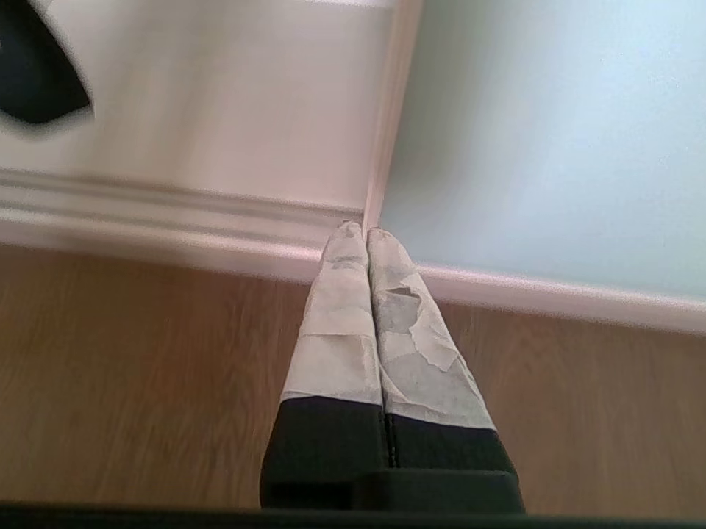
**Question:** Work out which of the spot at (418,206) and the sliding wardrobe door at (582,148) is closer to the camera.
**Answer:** Looks like the sliding wardrobe door at (582,148).

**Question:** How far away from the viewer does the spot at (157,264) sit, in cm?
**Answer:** It's about 75.5 centimeters away.

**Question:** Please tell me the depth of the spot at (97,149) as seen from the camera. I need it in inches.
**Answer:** I'd say 29.9 inches.

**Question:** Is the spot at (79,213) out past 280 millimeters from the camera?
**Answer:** yes

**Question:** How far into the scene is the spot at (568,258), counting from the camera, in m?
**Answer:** I'd estimate 0.645 meters.

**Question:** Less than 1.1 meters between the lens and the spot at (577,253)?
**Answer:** yes

